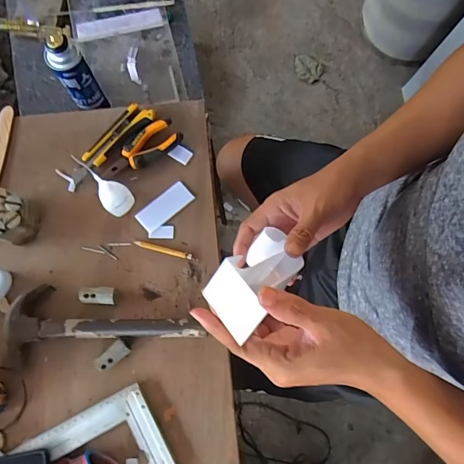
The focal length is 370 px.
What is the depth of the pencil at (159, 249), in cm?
58.6
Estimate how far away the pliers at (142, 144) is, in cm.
60.2
